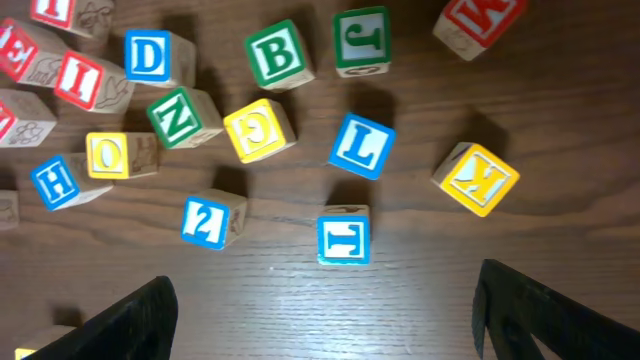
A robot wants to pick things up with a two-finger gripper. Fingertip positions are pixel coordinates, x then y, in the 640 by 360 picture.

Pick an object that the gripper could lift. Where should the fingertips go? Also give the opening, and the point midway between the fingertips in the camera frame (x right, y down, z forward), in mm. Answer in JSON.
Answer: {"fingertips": [[128, 187], [136, 119]], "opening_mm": 50, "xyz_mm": [-132, -17, 230]}

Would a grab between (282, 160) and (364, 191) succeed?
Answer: No

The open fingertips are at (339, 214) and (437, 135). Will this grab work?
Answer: No

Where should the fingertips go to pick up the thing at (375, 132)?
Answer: [[323, 131], [402, 160]]

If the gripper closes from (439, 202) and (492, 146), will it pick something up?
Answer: Yes

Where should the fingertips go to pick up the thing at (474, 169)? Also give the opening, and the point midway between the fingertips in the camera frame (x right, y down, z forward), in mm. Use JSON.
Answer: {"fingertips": [[430, 150], [502, 201]], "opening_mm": 53, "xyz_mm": [91, -2, 197]}

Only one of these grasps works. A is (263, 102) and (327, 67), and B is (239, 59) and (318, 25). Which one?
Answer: B

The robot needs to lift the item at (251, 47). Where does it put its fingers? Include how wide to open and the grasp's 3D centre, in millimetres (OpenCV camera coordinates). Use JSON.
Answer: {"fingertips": [[240, 86], [322, 22]], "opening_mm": 66, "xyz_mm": [-23, -78, 205]}

